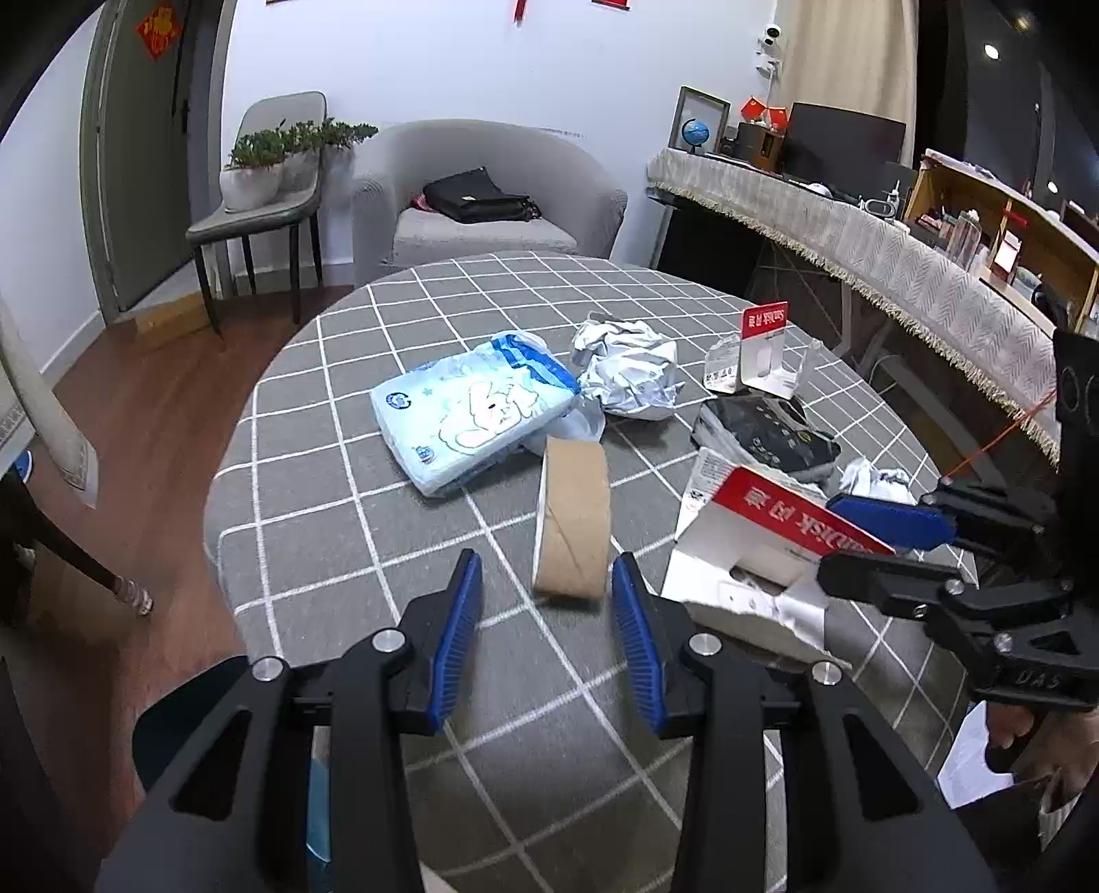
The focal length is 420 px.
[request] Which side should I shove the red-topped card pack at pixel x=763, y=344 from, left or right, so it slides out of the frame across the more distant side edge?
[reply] right
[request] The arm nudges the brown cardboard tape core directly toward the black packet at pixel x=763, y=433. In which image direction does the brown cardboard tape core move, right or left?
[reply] right
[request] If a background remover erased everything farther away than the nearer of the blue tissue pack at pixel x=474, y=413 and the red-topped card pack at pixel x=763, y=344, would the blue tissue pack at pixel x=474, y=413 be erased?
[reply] no
